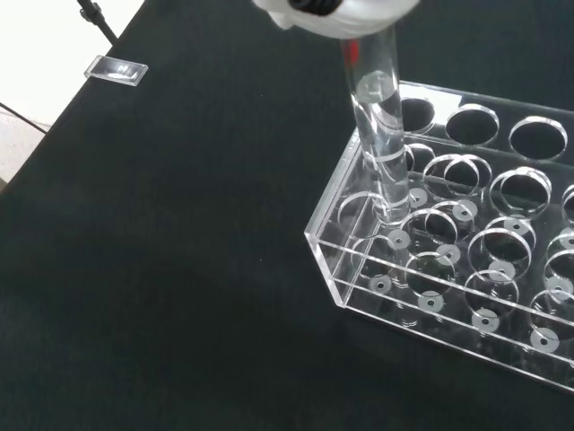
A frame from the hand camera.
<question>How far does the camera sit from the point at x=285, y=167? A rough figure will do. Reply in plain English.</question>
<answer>The camera is separated from the point at x=285, y=167 by 31 centimetres.</answer>
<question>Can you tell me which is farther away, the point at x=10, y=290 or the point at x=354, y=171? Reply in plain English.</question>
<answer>Given the point at x=10, y=290 and the point at x=354, y=171, the farther one from the lens is the point at x=10, y=290.</answer>
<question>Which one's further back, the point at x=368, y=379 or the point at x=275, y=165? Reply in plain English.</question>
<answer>Comparing the point at x=275, y=165 and the point at x=368, y=379, the more distant object is the point at x=275, y=165.</answer>
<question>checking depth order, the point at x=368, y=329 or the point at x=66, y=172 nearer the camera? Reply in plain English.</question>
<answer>Of the two, the point at x=368, y=329 and the point at x=66, y=172, the one nearest the camera is the point at x=368, y=329.</answer>
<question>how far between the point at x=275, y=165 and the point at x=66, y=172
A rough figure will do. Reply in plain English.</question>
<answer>The distance separating the point at x=275, y=165 and the point at x=66, y=172 is roughly 14 centimetres.</answer>
